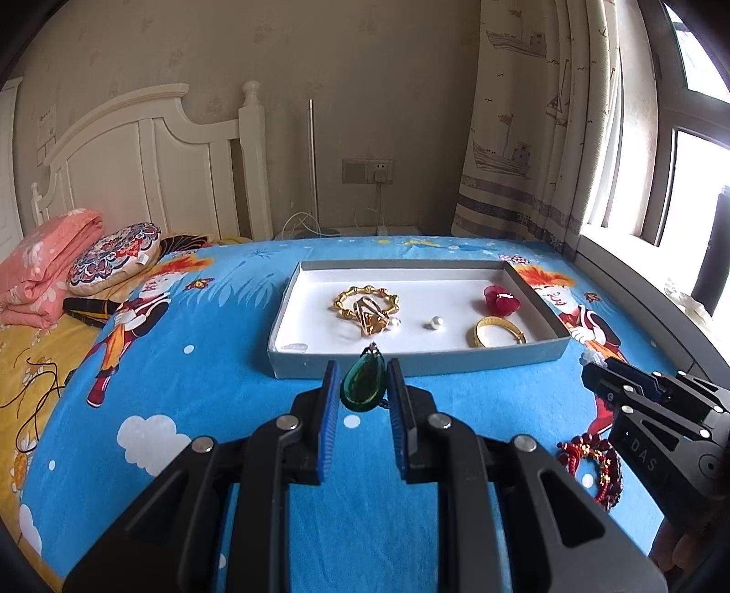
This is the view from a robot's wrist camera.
Out of pixel 572,467 and pixel 271,157, the one further from the camera is pixel 271,157.
The camera sees pixel 387,65 at a depth of 27.3 inches.
Between pixel 509,205 and pixel 168,374, the one that comes first in depth is pixel 168,374.
Pixel 168,374 and pixel 509,205 sit about 31.1 inches from each other.
The camera sees pixel 244,79 at a depth of 26.3 inches.
Pixel 151,254 appears at a camera distance of 24.6 inches.
